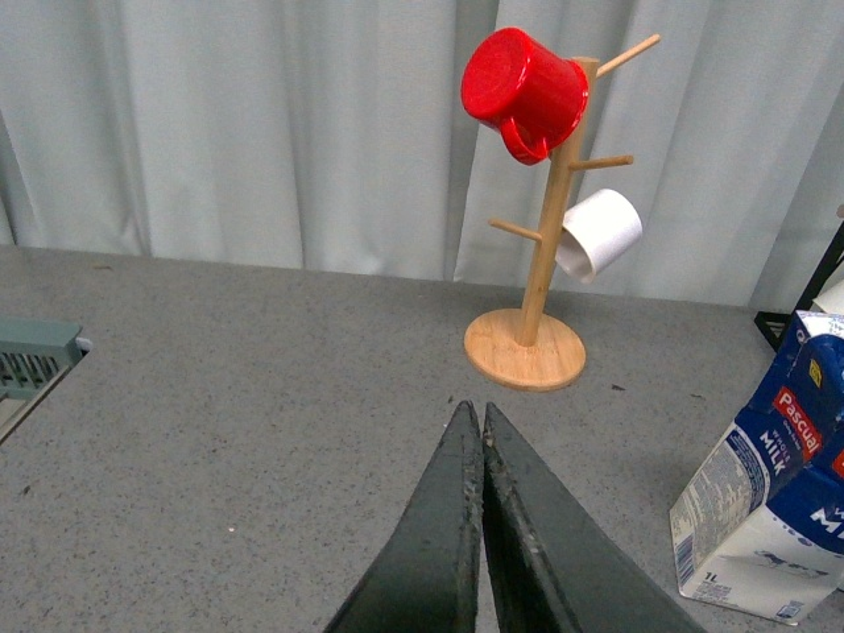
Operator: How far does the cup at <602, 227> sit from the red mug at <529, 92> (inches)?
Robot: about 6.5 inches
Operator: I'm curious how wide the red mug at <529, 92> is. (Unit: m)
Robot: about 0.093 metres
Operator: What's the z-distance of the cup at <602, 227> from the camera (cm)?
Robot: about 48.1 centimetres
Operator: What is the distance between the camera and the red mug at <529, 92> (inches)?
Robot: about 14.2 inches
